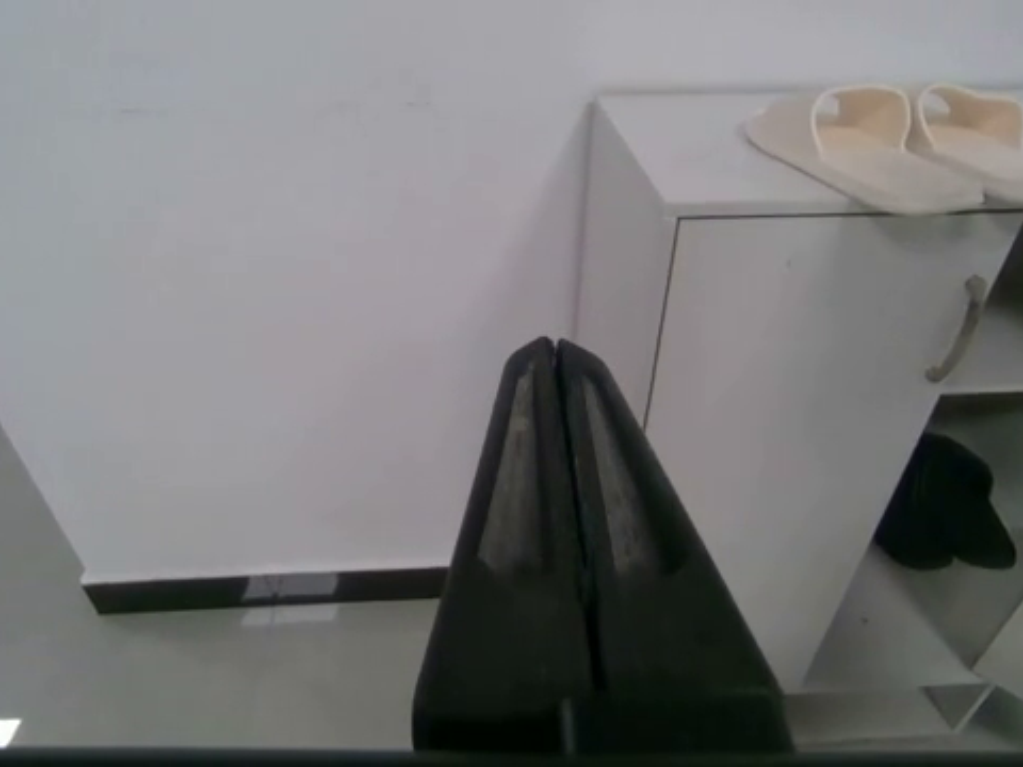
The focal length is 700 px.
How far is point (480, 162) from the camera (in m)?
0.578
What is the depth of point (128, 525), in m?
0.811
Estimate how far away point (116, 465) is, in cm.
75.3
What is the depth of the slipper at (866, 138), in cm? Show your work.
True size ≈ 12.9 cm
Edges: (788, 98), (981, 198)
Size in the image = √((981 - 788)² + (198 - 98)²) = 217 px
Depth = focal length · true size / size in the image = 700 · 12.9 / 217 = 41.6 cm
